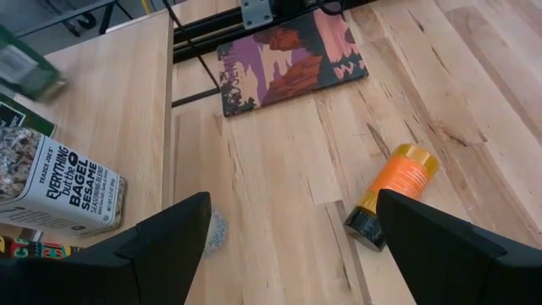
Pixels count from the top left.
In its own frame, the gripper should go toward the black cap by 7.6 cm right and 9.9 cm down.
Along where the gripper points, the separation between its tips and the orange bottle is 15.7 cm.
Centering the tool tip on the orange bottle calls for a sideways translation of 12.7 cm right.
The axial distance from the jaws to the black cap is 12.4 cm.
